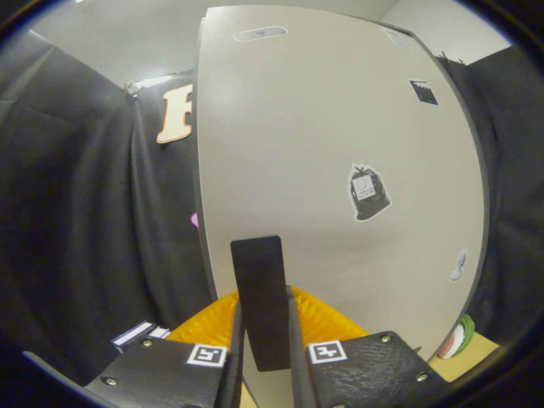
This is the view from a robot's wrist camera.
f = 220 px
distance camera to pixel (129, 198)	0.808 m
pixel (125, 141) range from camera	0.815 m
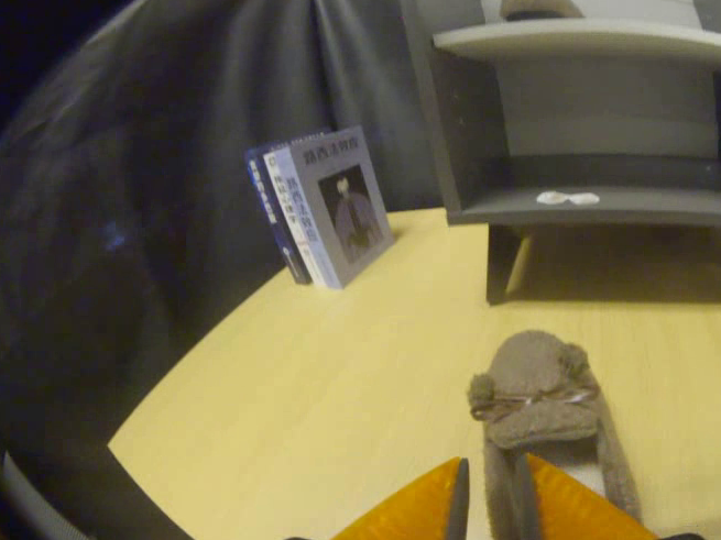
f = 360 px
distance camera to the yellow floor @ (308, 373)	0.373 m
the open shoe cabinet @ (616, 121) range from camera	0.397 m
